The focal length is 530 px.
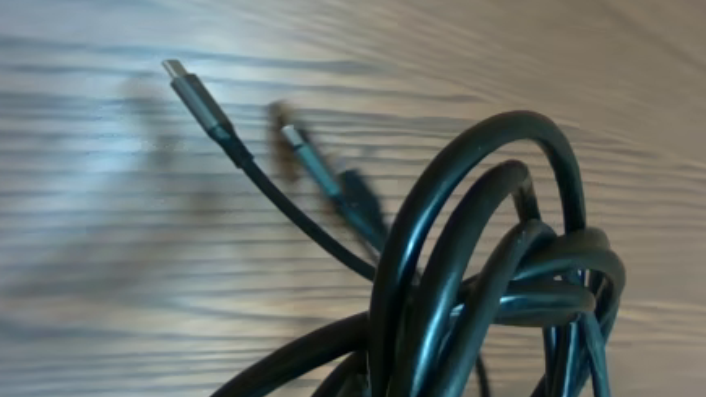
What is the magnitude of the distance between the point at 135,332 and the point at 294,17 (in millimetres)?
154

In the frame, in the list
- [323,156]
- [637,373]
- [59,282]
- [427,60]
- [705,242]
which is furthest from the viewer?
[705,242]

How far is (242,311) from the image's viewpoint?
0.24m

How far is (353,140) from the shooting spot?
26.6 cm

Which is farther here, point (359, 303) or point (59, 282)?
point (359, 303)

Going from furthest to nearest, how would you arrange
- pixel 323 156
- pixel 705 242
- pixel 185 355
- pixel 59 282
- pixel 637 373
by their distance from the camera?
1. pixel 705 242
2. pixel 637 373
3. pixel 323 156
4. pixel 185 355
5. pixel 59 282

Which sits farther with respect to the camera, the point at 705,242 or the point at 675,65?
the point at 705,242

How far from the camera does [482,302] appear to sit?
0.08 metres

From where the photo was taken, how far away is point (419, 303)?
0.256 feet

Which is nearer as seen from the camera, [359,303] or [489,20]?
[359,303]

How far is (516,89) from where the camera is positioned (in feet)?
1.05

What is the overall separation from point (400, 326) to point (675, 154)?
0.42 metres

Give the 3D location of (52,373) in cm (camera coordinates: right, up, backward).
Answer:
(-11.3, -6.7, -20.7)

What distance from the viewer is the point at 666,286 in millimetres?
415

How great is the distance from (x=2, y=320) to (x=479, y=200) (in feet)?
0.63

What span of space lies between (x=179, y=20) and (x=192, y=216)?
0.08 m

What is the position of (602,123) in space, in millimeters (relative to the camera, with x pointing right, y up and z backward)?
(178, 53, -363)

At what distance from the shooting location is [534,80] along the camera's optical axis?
1.072 ft

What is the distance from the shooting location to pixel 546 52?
0.33m

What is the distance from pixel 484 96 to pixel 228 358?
20.0 centimetres

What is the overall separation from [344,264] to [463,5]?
16.0 centimetres

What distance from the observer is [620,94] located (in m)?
0.37

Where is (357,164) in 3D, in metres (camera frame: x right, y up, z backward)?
(0.003, 0.017, -0.268)
